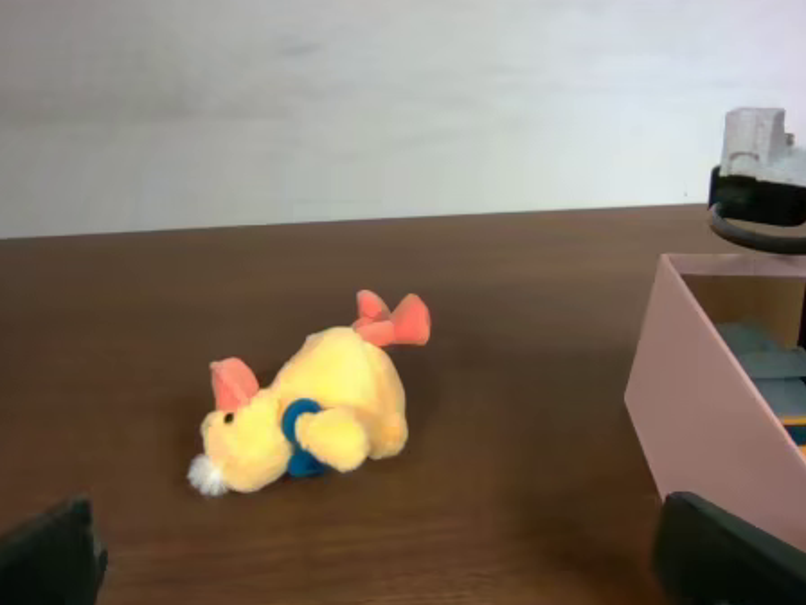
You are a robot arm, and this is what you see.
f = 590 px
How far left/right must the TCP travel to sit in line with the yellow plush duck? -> Left: 45 mm
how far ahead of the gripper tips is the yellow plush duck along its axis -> 172 mm
